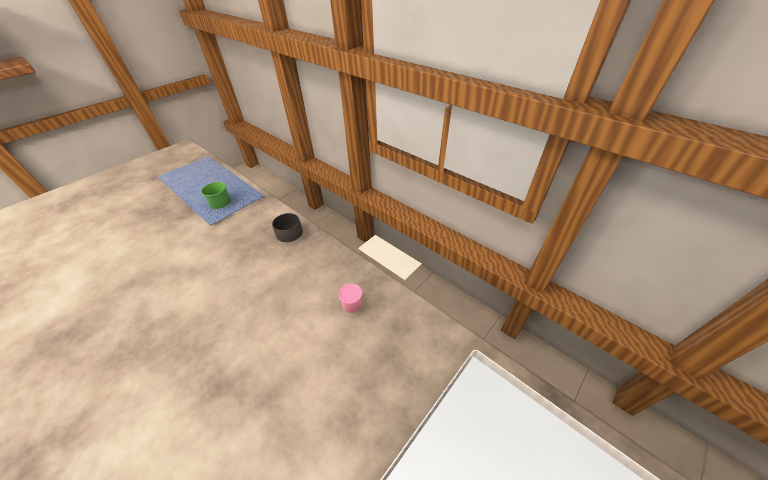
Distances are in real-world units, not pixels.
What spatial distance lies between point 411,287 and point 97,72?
2.79m

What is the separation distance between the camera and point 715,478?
144.3 centimetres

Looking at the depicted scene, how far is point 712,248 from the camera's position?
3.594 feet

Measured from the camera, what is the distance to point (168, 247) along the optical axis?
4.550 ft

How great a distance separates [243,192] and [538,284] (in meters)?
1.60

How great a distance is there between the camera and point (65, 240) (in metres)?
1.43

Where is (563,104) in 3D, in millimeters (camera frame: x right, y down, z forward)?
(606, -458, 1050)

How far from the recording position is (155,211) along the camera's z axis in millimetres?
1568

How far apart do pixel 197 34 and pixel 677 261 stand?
347.1 centimetres

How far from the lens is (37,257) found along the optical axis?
135.9cm

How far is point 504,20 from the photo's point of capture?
1073 millimetres

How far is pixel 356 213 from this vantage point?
2401 millimetres

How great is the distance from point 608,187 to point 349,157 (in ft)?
4.71

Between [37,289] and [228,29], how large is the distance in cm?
189.4

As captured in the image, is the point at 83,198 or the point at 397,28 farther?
the point at 83,198

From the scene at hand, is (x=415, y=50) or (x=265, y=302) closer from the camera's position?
(x=265, y=302)

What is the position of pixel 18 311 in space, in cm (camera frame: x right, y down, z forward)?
(-137.0, 26.8, 116.5)

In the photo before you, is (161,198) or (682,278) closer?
(682,278)

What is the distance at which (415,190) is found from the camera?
6.463 feet

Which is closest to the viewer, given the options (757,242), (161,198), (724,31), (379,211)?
(724,31)

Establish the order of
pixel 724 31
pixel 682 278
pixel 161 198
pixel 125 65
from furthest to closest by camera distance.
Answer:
pixel 125 65
pixel 161 198
pixel 682 278
pixel 724 31

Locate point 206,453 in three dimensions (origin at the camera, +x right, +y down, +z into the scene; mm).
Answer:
(-478, 574, 836)

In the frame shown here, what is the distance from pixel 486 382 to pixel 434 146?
3.845ft
